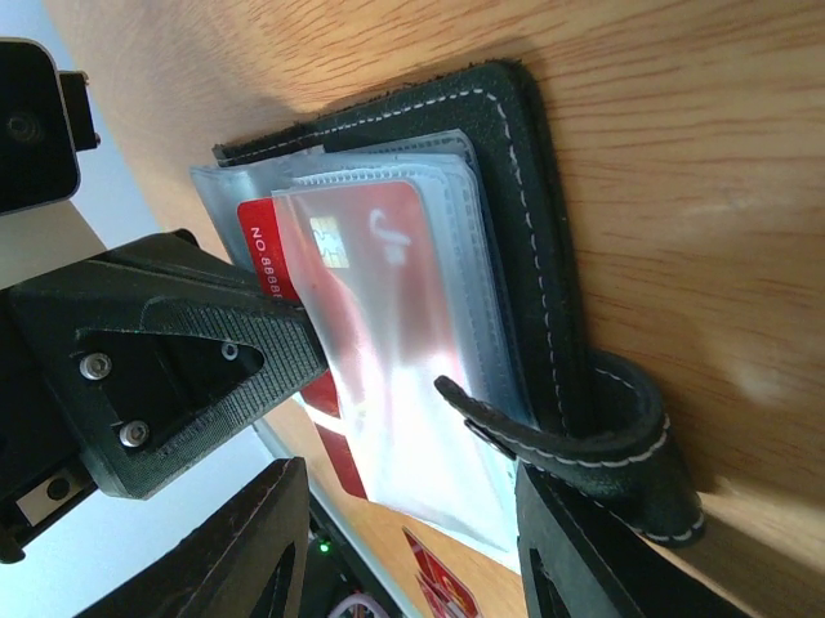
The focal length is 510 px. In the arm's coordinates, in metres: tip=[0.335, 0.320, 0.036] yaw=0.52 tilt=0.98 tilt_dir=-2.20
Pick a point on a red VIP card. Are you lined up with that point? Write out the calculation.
Red VIP card: pixel (445, 586)
Where the gripper would land if it went straight down: (465, 447)
Offset right in the picture ≈ -0.011 m
Offset up in the picture ≈ -0.156 m
Picture right, in the arm's axes = (cos(yaw), sin(yaw)) = (cos(0.52), sin(0.52)) = (0.868, 0.497)
Picture up, in the arm's axes = (-sin(yaw), cos(yaw)) = (-0.497, 0.868)
Move = offset right · picture right + offset up · picture up = -0.011 · (0.868, 0.497) + (-0.156) · (-0.497, 0.868) = (0.068, -0.141) m
Target = tip + move = (0.335, 0.320) + (0.068, -0.141) = (0.403, 0.179) m
Length of the move = √(0.068² + (-0.141)²) = 0.157 m
Lined up (within 0.02 m)? 0.157 ≥ 0.02, so no
